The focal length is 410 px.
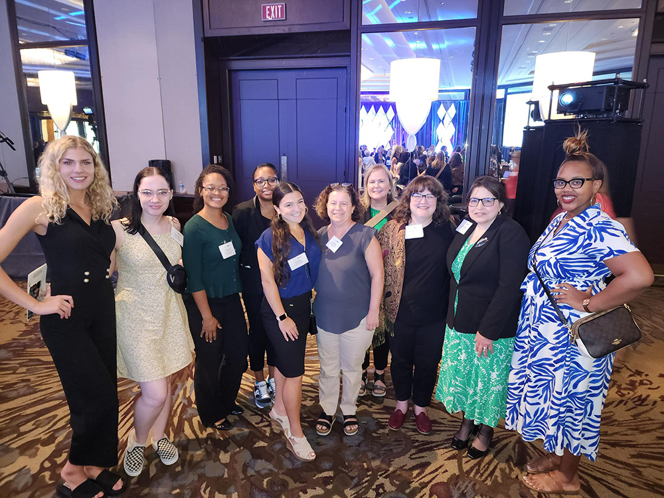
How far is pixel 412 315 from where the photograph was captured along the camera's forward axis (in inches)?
94.0

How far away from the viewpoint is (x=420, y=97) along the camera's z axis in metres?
4.48

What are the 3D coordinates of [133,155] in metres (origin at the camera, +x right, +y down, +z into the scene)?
(-2.90, -1.37, 6.05)

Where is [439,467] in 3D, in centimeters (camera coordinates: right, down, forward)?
(60, 121, 228)

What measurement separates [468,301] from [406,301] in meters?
0.36

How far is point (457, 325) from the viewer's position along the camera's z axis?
2232mm

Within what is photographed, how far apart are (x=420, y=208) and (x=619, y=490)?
1.79m

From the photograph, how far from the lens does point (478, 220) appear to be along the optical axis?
2.15m

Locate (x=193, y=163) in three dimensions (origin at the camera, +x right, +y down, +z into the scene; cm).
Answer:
(-195, -120, 581)

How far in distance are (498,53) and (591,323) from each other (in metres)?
3.46

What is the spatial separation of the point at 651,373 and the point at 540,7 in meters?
3.50

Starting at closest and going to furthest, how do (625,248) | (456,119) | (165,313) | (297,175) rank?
(625,248), (165,313), (456,119), (297,175)

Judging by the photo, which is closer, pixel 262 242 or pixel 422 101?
pixel 262 242

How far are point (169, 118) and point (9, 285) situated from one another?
15.1 ft

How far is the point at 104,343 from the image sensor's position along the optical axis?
6.49 feet

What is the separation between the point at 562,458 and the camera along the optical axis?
6.95 ft

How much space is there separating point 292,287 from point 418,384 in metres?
1.02

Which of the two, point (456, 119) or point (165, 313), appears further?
point (456, 119)

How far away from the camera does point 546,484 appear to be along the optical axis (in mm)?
2121

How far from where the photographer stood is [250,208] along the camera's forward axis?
2609mm

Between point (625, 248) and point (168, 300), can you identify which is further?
point (168, 300)

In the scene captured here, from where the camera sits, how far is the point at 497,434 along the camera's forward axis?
258cm

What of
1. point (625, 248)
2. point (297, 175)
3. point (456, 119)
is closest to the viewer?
point (625, 248)
